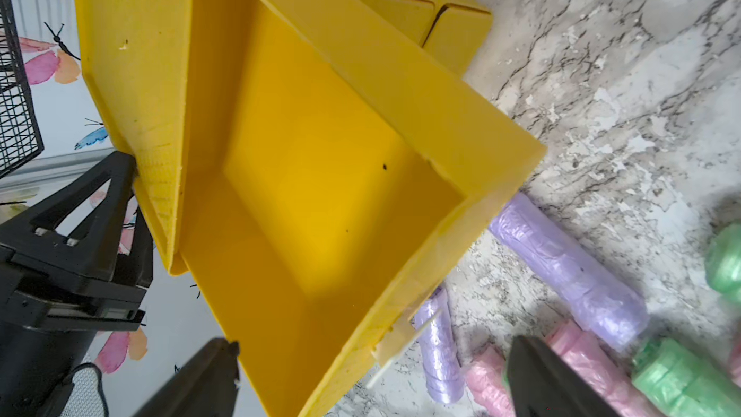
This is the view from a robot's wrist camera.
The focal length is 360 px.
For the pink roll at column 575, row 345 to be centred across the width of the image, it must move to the left.
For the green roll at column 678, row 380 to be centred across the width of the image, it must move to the left.
